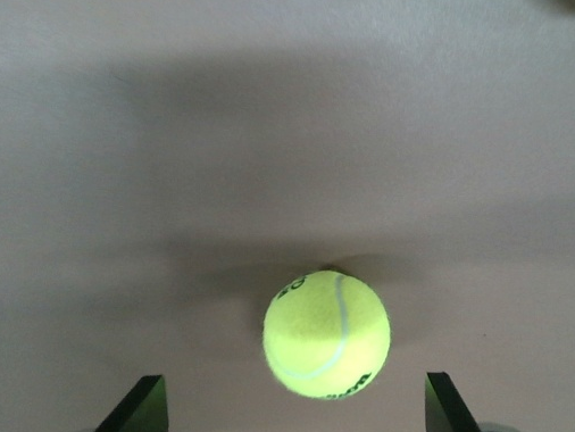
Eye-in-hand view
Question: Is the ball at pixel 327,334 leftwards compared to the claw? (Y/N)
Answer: N

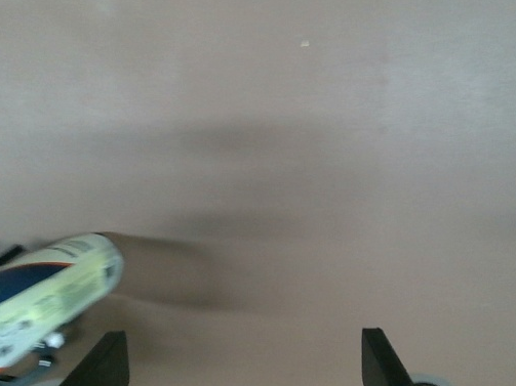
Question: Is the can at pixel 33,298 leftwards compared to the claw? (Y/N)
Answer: Y

